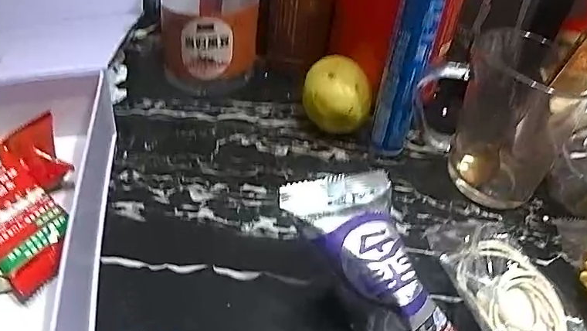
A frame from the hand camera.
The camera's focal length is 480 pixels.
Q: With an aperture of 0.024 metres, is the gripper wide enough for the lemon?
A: No.
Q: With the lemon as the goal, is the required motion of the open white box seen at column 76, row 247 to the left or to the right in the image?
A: Right.
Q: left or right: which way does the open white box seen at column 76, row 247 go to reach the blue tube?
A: Right.
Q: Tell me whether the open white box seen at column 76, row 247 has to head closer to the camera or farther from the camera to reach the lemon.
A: Farther.
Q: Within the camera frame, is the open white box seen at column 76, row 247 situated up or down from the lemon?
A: Down.
